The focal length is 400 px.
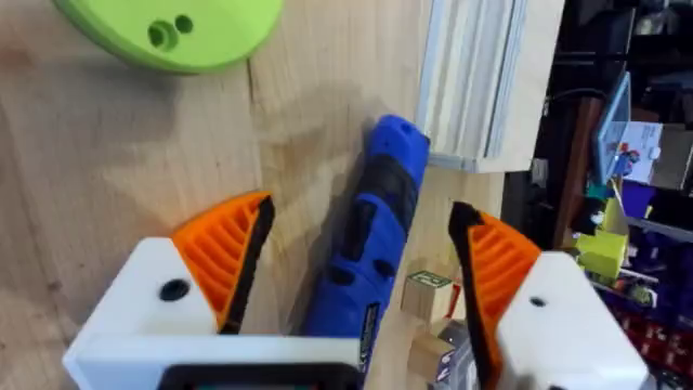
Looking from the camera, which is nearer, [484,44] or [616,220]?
[484,44]

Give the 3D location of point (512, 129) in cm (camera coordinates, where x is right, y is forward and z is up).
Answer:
(11.9, 29.2, 4.4)

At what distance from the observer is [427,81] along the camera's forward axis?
282 millimetres

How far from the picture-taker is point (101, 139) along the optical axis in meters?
0.14

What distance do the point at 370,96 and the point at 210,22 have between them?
0.401 feet

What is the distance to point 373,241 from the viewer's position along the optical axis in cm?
23.0

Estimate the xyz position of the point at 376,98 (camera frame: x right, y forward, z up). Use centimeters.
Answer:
(1.6, 25.4, 5.8)

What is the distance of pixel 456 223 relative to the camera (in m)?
0.19

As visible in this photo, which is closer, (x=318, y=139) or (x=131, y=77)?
(x=131, y=77)

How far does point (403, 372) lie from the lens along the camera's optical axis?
1.185 feet

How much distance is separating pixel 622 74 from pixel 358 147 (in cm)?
131.7

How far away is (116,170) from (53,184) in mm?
20

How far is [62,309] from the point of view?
0.484 feet

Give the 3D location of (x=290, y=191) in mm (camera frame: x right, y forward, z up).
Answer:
(-33, 217, -1)

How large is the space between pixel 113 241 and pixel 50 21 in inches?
3.14

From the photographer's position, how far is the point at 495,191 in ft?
1.41

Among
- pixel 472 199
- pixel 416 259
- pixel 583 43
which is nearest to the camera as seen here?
pixel 416 259

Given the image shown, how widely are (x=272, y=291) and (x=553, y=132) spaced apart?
1209 millimetres

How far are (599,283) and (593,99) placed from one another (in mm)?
672

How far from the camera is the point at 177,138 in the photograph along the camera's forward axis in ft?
0.54

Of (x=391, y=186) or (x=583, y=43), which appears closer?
(x=391, y=186)

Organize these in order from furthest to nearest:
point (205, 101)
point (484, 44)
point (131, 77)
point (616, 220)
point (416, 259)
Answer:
point (616, 220)
point (416, 259)
point (484, 44)
point (205, 101)
point (131, 77)

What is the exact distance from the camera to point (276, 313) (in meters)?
0.23
